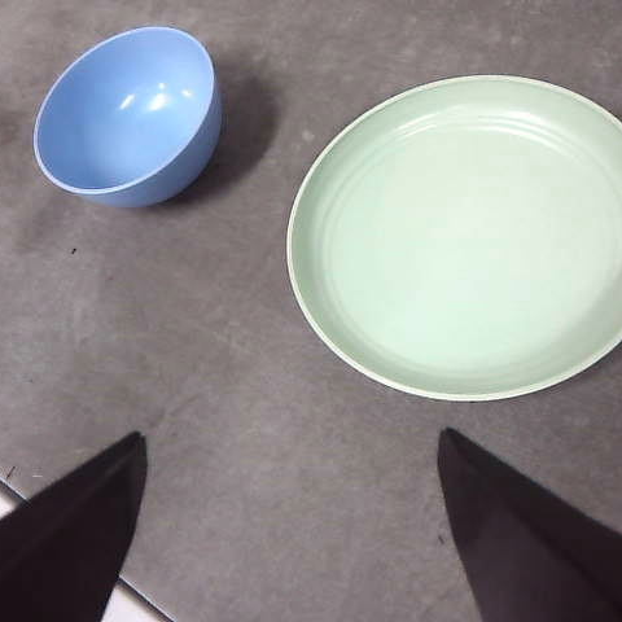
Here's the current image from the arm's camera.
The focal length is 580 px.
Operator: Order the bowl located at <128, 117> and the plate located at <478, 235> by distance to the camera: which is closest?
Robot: the plate
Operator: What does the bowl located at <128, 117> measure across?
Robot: 13.0 cm
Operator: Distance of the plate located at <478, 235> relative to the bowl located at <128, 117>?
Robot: 27.3 cm
